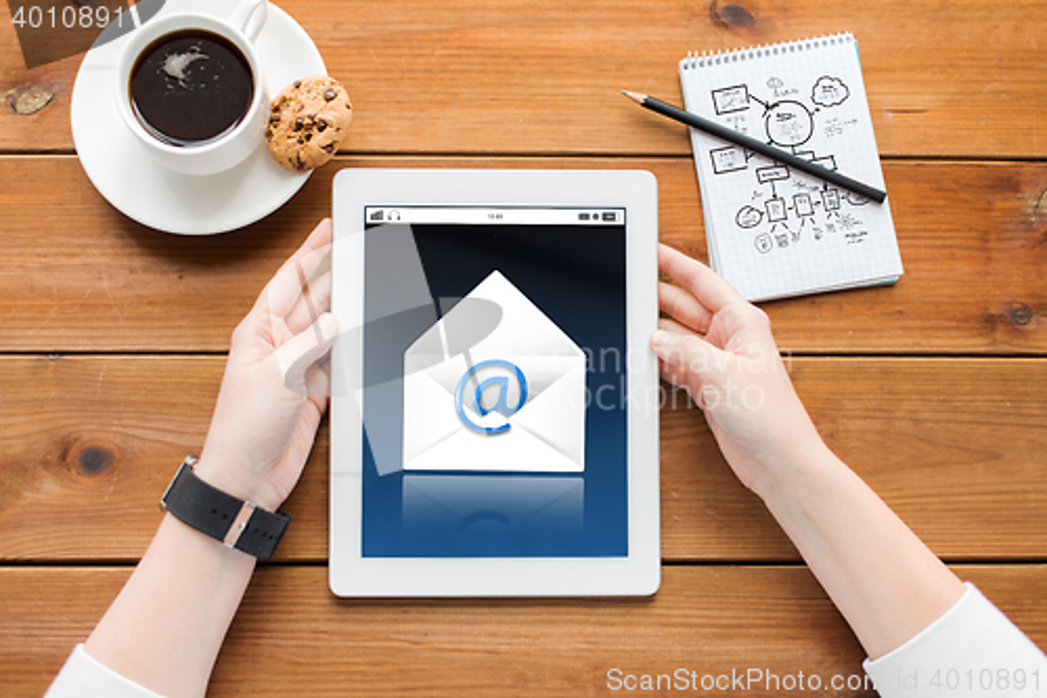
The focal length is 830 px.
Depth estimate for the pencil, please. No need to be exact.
The pencil sits about 49 centimetres away.
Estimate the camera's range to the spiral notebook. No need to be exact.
Maybe 49 centimetres.
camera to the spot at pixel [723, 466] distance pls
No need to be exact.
Maybe 49 centimetres.
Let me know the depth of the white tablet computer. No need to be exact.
That's 47 centimetres.
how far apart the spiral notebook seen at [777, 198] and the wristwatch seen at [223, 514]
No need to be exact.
That's roughly 36 centimetres.
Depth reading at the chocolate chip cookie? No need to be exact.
The depth is 44 centimetres.
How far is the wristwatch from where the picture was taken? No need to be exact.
I'd estimate 45 centimetres.
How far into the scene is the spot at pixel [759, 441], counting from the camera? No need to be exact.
It's about 45 centimetres away.
